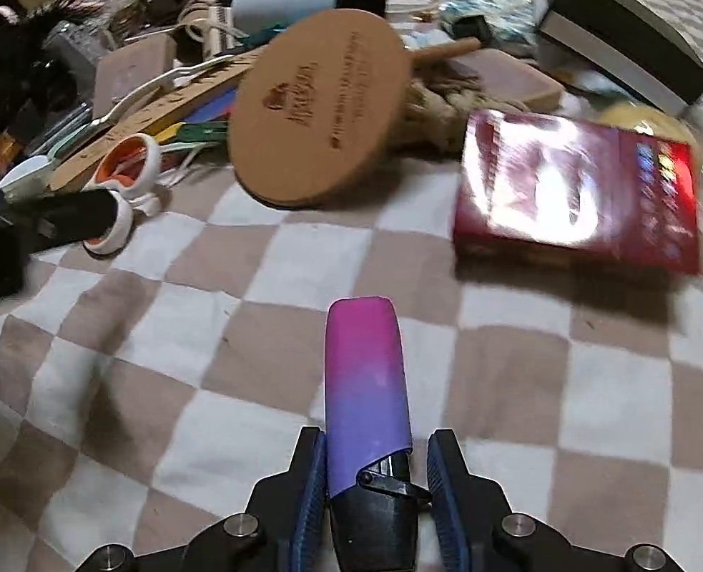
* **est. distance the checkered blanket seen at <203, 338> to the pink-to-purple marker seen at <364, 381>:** 0.064 m
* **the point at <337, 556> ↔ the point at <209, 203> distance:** 0.159 m
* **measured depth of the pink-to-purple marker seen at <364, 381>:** 0.119 m
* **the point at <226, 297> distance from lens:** 0.159 m
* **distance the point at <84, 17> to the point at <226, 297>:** 0.327 m
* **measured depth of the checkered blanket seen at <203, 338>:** 0.149 m
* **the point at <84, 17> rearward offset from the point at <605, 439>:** 0.169 m
